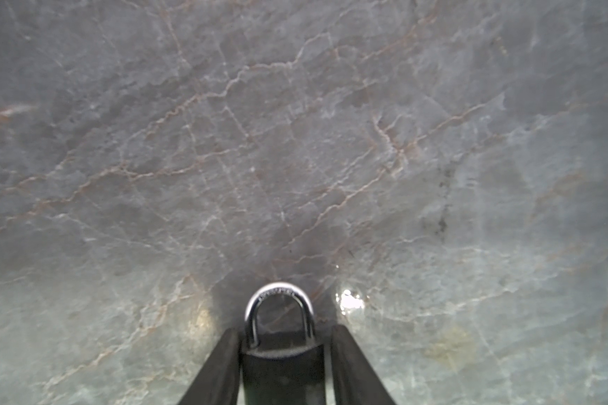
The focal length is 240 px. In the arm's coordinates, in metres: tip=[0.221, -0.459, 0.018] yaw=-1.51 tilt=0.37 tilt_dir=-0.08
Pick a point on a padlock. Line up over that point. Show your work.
Padlock: pixel (283, 357)
Spot straight below the gripper: (279, 343)
Offset right in the picture ≈ 0.001 m
Offset up in the picture ≈ 0.002 m
Picture right, in the arm's axes = (cos(yaw), sin(yaw)) = (cos(-1.51), sin(-1.51)) = (0.061, -0.998)
Picture up, in the arm's axes = (-sin(yaw), cos(yaw)) = (0.998, 0.061)
Move = offset right · picture right + offset up · picture up = 0.001 · (0.061, -0.998) + 0.002 · (0.998, 0.061) = (0.002, -0.001) m
New position = tip + move = (0.221, -0.459) + (0.002, -0.001) = (0.223, -0.460) m
Length of the move = √(0.002² + (-0.001)²) = 0.002 m
Lined up to begin with (within 0.02 m)? 0.002 < 0.02, so yes
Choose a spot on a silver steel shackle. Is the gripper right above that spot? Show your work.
Silver steel shackle: pixel (278, 288)
Spot straight below the gripper: (279, 343)
Offset right in the picture ≈ 0.000 m
Offset up in the picture ≈ 0.019 m
Picture right, in the arm's axes = (cos(yaw), sin(yaw)) = (cos(-1.51), sin(-1.51)) = (0.061, -0.998)
Picture up, in the arm's axes = (-sin(yaw), cos(yaw)) = (0.998, 0.061)
Move = offset right · picture right + offset up · picture up = 0.000 · (0.061, -0.998) + 0.019 · (0.998, 0.061) = (0.019, 0.001) m
New position = tip + move = (0.221, -0.459) + (0.019, 0.001) = (0.240, -0.458) m
Length of the move = √(0.019² + 0.001²) = 0.019 m
Lined up (within 0.02 m)? 0.019 < 0.02, so yes
